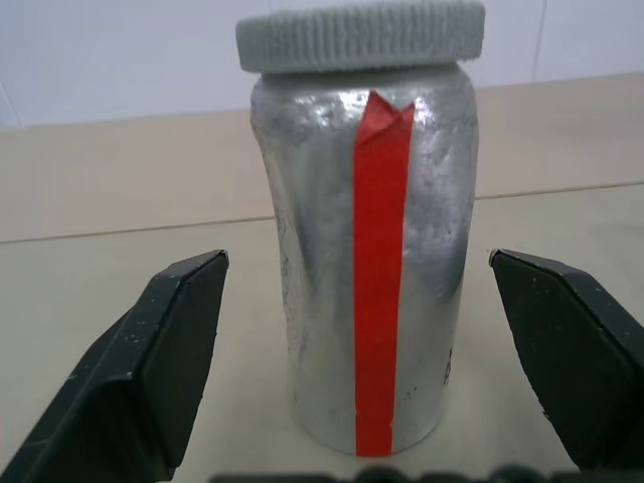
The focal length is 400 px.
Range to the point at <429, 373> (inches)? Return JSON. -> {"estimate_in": 4.1}
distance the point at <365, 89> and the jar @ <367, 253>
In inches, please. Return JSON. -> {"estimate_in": 1.3}
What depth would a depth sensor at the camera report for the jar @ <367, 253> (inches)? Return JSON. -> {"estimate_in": 3.3}
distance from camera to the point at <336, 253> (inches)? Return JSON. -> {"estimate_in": 3.4}
